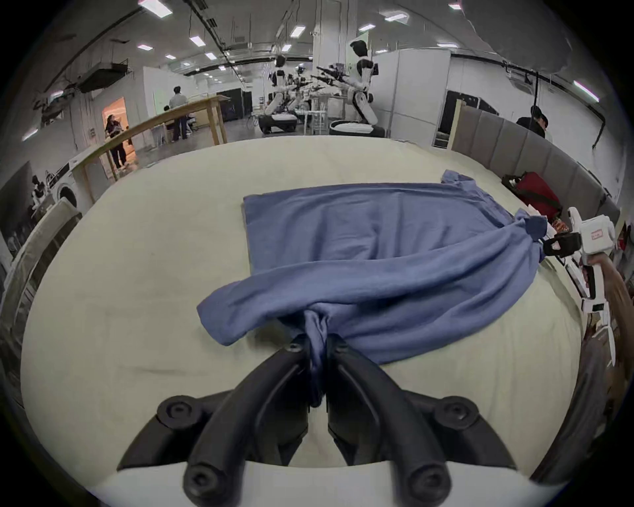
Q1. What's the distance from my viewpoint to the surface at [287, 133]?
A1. That's 3001 mm.

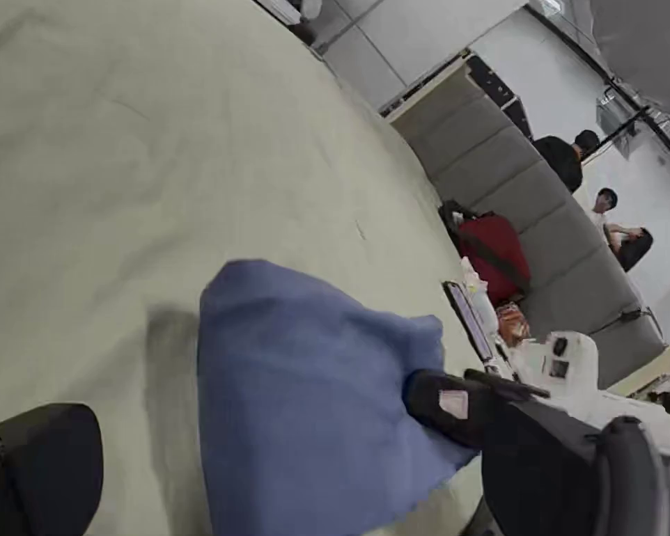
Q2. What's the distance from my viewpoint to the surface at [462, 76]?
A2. That's 1265 mm.

